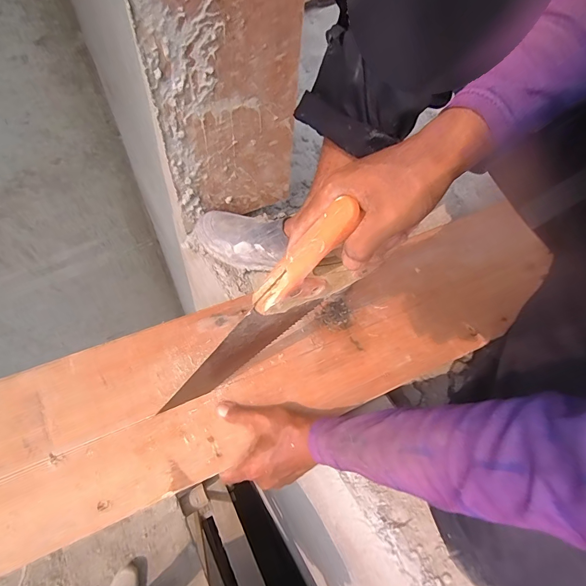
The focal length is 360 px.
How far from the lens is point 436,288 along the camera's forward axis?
0.616 m

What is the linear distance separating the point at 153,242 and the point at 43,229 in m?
0.310

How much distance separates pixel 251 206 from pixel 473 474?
0.506 meters

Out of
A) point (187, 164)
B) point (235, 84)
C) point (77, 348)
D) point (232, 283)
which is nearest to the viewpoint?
point (235, 84)

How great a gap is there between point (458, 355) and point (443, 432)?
25.8 cm

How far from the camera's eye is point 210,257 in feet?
1.991

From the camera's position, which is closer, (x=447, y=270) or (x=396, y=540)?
(x=396, y=540)

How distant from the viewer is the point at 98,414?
0.434 m

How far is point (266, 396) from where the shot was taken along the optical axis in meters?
0.484

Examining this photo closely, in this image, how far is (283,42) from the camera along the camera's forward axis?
44.2 cm

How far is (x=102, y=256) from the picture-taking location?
102.6 cm

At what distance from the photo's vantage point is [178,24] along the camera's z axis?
375mm

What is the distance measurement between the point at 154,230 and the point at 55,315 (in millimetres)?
427

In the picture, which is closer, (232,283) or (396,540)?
(396,540)

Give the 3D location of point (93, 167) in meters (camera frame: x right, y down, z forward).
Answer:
(-0.466, -0.292, 0.800)

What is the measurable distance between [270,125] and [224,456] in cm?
45.5

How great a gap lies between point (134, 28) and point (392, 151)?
29.7cm

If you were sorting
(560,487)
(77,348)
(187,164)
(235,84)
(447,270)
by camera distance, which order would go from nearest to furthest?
(560,487) → (235,84) → (187,164) → (447,270) → (77,348)

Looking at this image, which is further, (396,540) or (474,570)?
(396,540)

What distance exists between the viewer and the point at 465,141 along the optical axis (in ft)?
0.921

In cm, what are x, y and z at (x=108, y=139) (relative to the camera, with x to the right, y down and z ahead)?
(-41.6, -34.2, 77.4)

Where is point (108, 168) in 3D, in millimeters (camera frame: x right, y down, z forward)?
(-444, -298, 827)

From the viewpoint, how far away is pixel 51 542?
1.182 ft
